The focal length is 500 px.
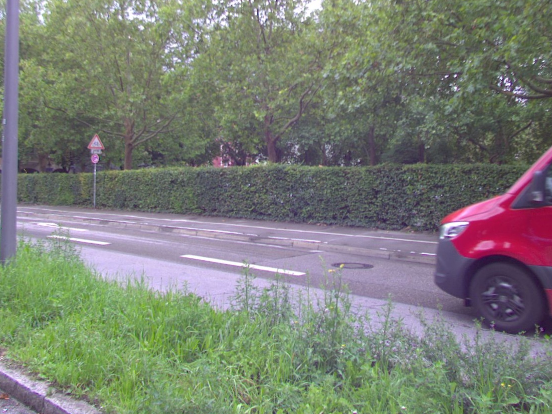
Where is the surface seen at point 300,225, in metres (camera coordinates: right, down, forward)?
(0.79, 0.58, 16.18)

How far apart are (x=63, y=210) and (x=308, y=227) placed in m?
15.8

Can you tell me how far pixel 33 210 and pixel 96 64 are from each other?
8.07 metres

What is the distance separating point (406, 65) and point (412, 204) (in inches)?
154

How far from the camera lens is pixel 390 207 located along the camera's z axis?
47.0 ft

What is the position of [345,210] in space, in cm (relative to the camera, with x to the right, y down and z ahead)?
(217, 11, 1551)

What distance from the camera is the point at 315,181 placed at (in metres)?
15.9

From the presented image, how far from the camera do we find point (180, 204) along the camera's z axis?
67.5 ft

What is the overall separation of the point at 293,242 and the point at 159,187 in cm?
1074

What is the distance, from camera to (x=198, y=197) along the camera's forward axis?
19769 millimetres

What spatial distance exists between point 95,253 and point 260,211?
24.8 feet

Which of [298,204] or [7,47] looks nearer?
[7,47]

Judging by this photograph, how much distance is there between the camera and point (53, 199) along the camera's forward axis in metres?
28.2

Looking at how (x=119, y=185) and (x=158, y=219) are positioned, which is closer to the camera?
(x=158, y=219)

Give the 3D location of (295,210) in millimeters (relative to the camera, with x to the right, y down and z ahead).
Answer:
(651, 120, 16681)

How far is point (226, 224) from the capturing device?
55.1 feet

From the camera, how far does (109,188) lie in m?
24.3

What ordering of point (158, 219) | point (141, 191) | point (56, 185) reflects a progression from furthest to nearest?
point (56, 185)
point (141, 191)
point (158, 219)

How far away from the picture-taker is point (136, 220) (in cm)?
1933

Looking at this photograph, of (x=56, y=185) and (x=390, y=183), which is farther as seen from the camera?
(x=56, y=185)

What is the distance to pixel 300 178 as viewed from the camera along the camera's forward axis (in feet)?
54.3

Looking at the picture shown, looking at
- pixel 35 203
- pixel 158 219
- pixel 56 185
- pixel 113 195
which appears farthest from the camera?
pixel 35 203

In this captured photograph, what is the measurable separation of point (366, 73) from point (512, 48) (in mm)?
6034
